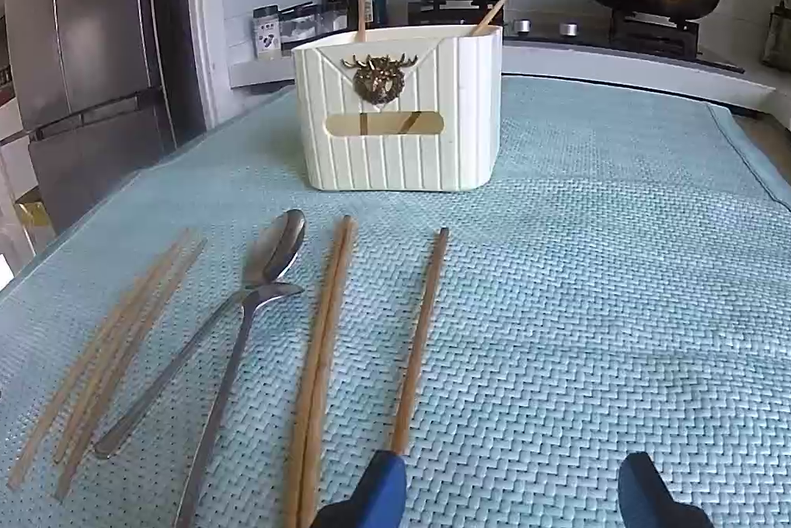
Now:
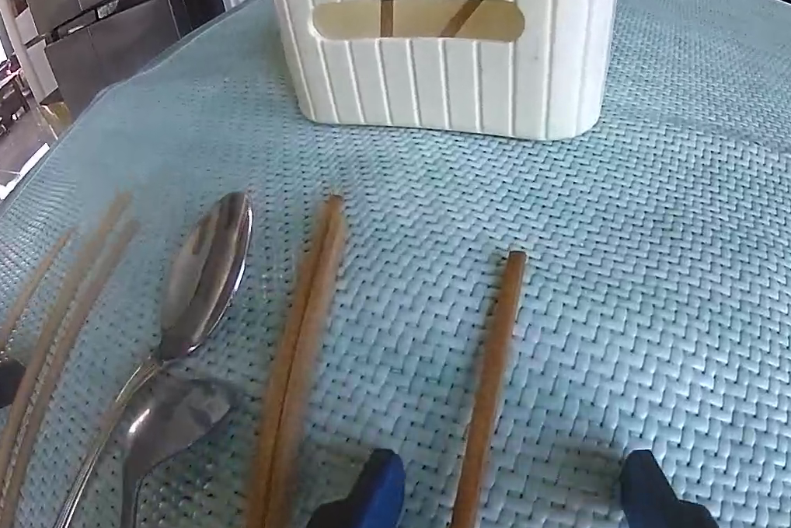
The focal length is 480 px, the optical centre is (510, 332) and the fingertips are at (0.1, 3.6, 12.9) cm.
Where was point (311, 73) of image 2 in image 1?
[322, 157]
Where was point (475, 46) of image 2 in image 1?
[418, 138]
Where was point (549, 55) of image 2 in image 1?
[457, 141]
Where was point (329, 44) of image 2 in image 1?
[335, 139]
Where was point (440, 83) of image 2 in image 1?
[399, 161]
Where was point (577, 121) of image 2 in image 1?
[476, 179]
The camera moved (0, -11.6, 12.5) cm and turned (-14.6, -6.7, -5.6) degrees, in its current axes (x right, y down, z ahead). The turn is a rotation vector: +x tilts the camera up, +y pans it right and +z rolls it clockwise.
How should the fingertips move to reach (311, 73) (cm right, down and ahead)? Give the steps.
Same point in image 1: (322, 157)
Lens distortion: too large to triangulate
Estimated depth ≈ 19.0 cm
Right of the camera ≈ -9.5 cm
Down from the camera ≈ -12.4 cm
From the fingertips = (right, down, depth) - fingertips = (-9.5, -12.4, 19.0) - (0.1, 3.6, 12.9) = (-9.6, -16.0, 6.1) cm
Between the fingers? no
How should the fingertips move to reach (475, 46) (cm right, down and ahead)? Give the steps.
Same point in image 1: (418, 138)
Lens distortion: too large to triangulate
Estimated depth ≈ 16.8 cm
Right of the camera ≈ -1.4 cm
Down from the camera ≈ -11.6 cm
From the fingertips = (right, down, depth) - fingertips = (-1.4, -11.6, 16.8) - (0.1, 3.6, 12.9) = (-1.5, -15.2, 3.9) cm
Between the fingers? no
